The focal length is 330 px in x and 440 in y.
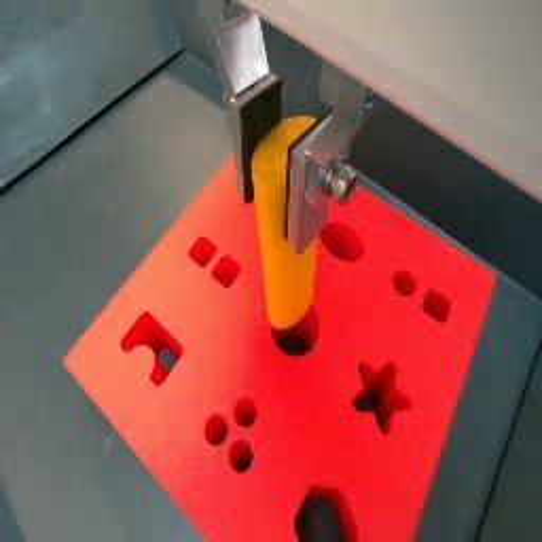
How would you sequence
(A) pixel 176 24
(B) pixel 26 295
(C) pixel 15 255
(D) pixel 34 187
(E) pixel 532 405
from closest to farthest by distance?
(E) pixel 532 405 → (B) pixel 26 295 → (C) pixel 15 255 → (D) pixel 34 187 → (A) pixel 176 24

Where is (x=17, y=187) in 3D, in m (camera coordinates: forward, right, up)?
(0.371, -0.280, 0.071)

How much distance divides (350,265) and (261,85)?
14.4 cm

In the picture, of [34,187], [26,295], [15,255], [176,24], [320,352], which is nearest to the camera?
[320,352]

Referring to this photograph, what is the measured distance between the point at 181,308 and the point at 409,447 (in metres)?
0.168

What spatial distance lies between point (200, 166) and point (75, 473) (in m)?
0.251

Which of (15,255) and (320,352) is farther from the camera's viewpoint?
(15,255)

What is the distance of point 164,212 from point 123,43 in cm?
20.7

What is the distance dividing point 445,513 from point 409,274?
0.129 metres

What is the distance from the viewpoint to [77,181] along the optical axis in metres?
0.372

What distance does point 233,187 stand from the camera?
293mm

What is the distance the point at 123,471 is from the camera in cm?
24.7

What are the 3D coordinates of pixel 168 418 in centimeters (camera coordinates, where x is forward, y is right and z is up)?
(21.2, -6.2, -7.1)

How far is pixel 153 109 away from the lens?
0.420 m

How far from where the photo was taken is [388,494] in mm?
191

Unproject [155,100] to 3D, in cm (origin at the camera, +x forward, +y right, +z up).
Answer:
(42.7, -14.2, 16.6)

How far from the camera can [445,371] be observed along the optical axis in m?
0.220

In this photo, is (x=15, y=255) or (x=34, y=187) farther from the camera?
(x=34, y=187)

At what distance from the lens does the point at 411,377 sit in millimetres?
219

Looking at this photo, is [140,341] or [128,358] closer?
[128,358]

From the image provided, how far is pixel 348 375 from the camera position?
0.220 m

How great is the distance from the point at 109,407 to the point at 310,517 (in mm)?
147

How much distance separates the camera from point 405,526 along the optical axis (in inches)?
7.26
